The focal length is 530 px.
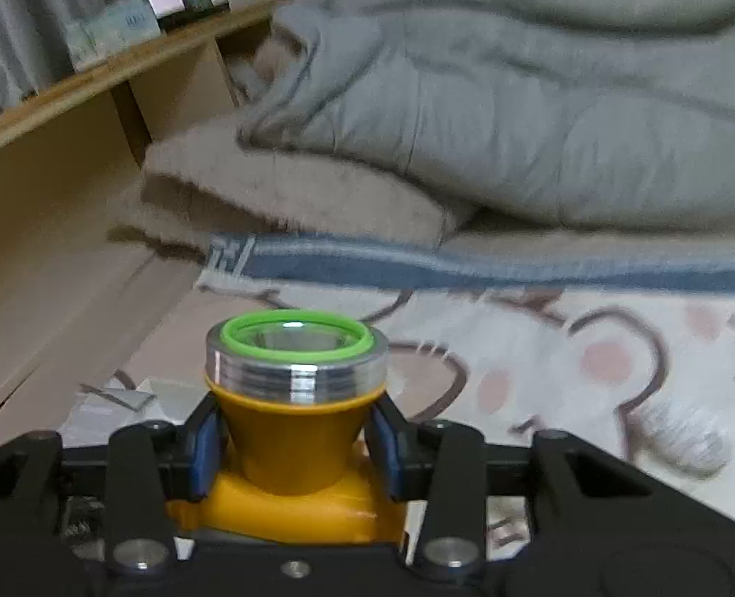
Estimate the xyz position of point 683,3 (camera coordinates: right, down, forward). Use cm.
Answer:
(55.9, -48.2, 68.1)

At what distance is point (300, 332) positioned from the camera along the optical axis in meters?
0.130

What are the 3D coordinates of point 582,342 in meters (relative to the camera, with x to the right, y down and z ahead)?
(0.195, 0.041, 0.450)

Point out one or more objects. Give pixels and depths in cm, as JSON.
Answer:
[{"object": "yellow flashlight", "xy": [296, 417], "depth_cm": 10.1}, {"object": "grey duvet", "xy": [537, 118], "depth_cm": 61.5}]

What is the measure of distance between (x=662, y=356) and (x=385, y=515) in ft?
1.290

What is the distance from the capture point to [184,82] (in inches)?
37.39

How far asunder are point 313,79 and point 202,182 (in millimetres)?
197

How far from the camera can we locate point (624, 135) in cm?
58.7

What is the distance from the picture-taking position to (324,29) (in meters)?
0.621

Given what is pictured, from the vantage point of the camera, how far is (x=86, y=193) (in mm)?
922

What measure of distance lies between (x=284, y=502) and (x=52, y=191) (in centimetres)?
96.3

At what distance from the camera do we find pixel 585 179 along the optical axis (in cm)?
59.5

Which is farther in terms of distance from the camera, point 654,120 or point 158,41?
point 158,41

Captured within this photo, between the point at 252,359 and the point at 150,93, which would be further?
the point at 150,93

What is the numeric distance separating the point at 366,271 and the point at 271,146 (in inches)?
8.26

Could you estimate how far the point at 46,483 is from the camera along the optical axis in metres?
0.066

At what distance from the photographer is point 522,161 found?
23.76 inches

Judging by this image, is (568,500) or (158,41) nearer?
(568,500)
